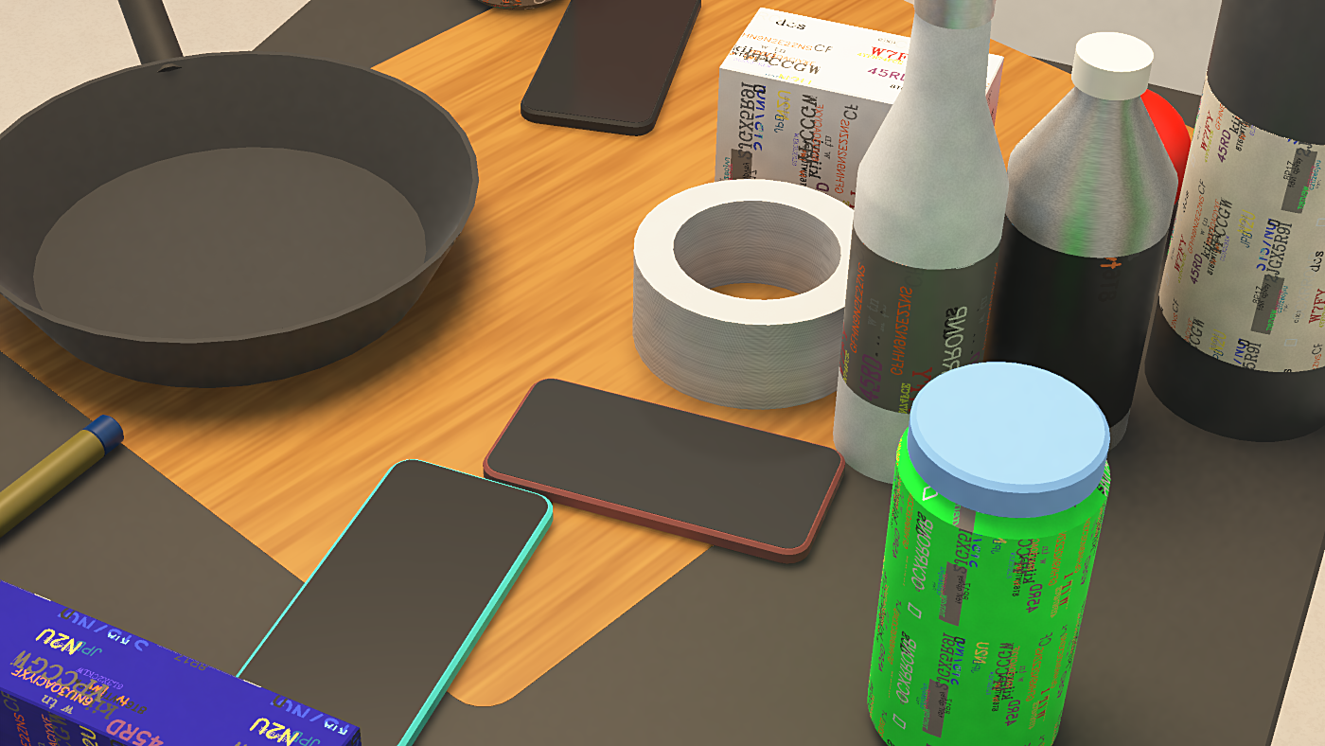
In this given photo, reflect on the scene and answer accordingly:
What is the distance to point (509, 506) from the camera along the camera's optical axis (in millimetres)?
871

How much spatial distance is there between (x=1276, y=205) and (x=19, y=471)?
0.54 m

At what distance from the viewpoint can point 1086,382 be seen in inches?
34.78

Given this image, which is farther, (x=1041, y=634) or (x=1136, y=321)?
(x=1136, y=321)

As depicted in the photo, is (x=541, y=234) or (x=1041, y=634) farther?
(x=541, y=234)

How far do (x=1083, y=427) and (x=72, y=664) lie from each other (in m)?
0.37

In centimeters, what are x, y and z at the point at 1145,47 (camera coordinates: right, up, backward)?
(19.0, 12.8, -82.3)

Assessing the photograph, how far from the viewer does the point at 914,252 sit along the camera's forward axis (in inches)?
32.35

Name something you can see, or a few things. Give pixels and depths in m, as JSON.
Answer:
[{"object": "bottle", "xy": [921, 236], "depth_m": 0.816}, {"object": "pan", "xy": [227, 210], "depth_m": 1.038}]

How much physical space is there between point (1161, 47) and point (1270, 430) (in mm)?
1473

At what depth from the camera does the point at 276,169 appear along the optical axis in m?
1.07

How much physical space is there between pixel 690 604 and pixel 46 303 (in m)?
0.35

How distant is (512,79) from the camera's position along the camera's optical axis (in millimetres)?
1146

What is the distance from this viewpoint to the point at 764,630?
831 mm

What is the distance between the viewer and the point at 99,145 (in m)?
1.05

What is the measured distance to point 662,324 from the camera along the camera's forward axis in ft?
3.05

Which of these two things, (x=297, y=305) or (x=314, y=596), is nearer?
(x=314, y=596)

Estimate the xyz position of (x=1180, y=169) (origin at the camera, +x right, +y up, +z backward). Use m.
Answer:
(0.250, 0.098, -1.011)
